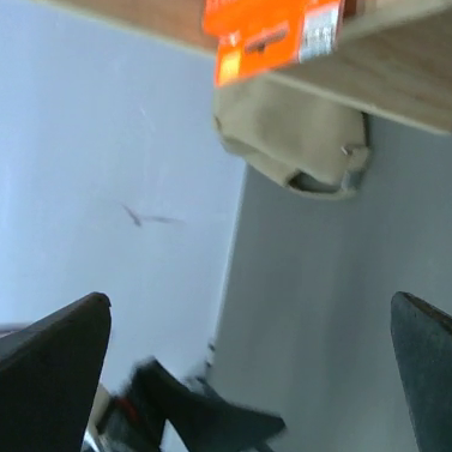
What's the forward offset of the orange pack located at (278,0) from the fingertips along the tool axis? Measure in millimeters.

132

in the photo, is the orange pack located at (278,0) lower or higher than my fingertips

higher

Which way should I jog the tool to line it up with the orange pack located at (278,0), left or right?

right

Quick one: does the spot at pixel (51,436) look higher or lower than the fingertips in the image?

lower

